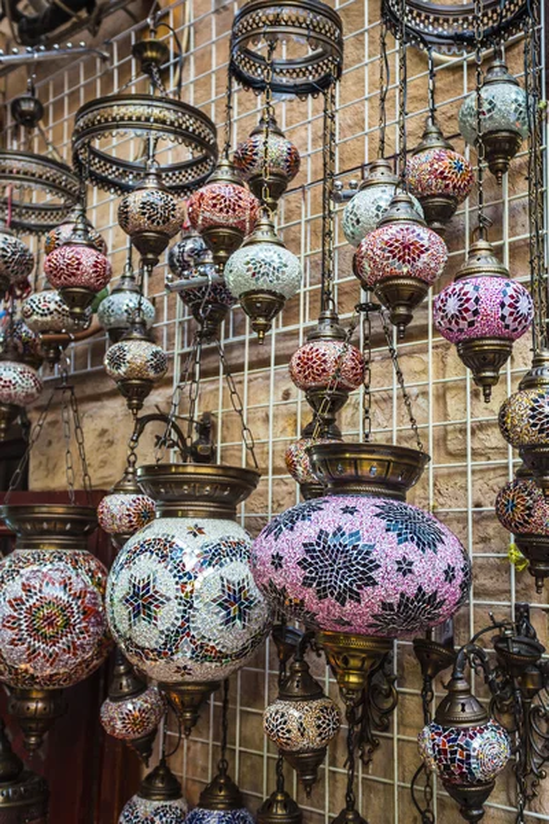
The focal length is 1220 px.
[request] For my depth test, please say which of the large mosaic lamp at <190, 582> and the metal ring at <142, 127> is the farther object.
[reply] The metal ring.
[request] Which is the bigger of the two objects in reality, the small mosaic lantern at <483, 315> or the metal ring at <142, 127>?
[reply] The metal ring.
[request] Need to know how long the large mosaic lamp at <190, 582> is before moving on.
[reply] Approx. 0.36 metres.
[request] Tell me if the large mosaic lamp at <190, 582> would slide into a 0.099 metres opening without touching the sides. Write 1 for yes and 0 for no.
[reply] 0
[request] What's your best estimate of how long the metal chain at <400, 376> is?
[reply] Approx. 0.22 metres.
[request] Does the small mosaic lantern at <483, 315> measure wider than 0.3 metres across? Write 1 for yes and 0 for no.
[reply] 0
